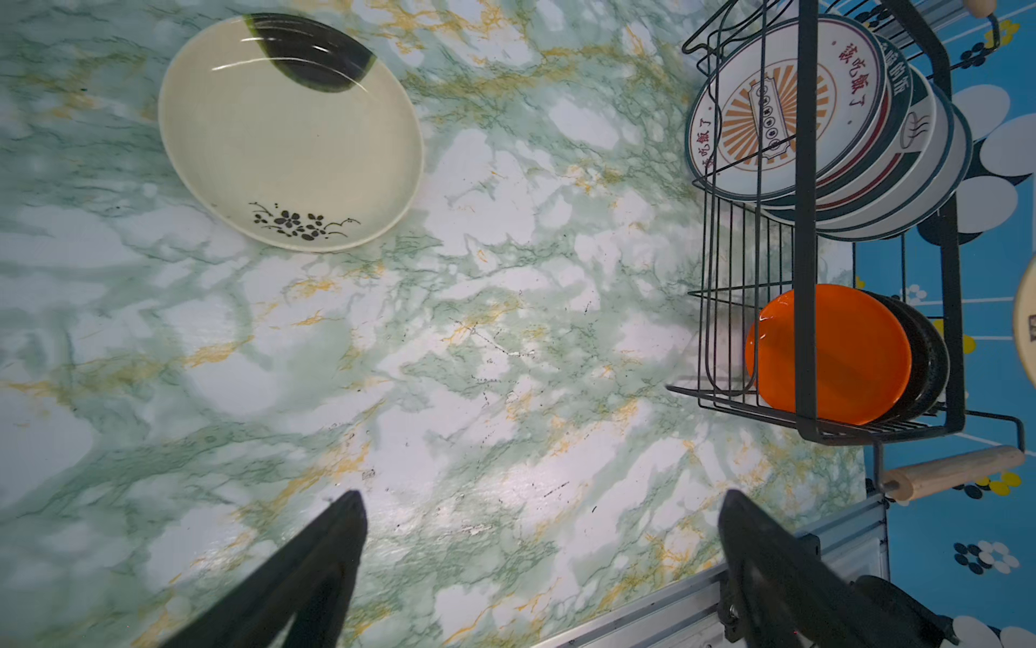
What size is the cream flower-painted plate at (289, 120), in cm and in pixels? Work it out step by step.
Real span ≈ 15.1 cm
Opposite edges: (244, 233), (337, 31)
Span in the image = √((337 - 244)² + (233 - 31)²) = 222 px
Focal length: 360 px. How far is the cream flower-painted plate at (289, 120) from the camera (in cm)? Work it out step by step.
Depth = focal length × real span / span in the image = 360 × 15.1 / 222 = 24.5 cm
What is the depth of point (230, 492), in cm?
23.4
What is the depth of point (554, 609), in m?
0.335
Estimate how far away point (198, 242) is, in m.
0.233
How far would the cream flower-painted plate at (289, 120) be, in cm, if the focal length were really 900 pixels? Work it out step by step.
Depth = focal length × real span / span in the image = 900 × 15.1 / 222 = 61.2 cm
